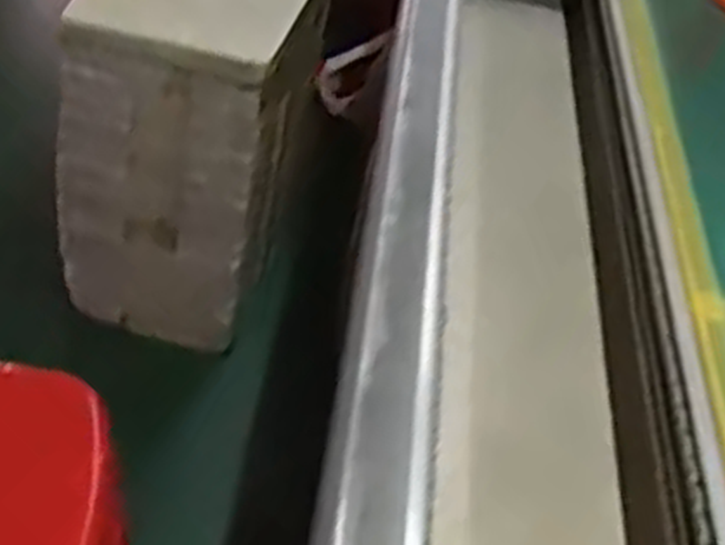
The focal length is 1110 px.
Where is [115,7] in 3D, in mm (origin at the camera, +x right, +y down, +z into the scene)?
(-314, -337, 1377)

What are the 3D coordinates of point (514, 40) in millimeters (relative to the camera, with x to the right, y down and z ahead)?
(171, -265, 1285)

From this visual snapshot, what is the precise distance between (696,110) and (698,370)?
560mm

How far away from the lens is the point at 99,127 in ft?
4.77

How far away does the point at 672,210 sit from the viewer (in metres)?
0.75

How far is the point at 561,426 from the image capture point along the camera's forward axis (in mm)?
741

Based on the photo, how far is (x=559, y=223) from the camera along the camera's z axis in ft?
4.31

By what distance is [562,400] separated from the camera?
758 millimetres

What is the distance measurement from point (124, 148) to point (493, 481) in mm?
909

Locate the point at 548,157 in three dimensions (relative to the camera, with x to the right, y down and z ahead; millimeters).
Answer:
(214, -134, 1314)

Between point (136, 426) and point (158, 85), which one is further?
point (136, 426)

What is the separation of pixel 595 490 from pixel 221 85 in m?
0.81

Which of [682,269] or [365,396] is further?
[682,269]

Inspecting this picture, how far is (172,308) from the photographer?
1551 millimetres

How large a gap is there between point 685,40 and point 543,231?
299mm

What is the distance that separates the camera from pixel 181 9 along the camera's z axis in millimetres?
1384

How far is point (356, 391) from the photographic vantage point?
56.6 centimetres

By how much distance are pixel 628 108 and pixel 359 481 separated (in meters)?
0.46

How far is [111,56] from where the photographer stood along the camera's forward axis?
4.477 ft

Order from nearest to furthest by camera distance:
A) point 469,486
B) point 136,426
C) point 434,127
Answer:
point 469,486
point 434,127
point 136,426

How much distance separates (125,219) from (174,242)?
77 mm

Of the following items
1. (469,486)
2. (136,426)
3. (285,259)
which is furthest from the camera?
(285,259)

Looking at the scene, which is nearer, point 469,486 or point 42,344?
point 469,486
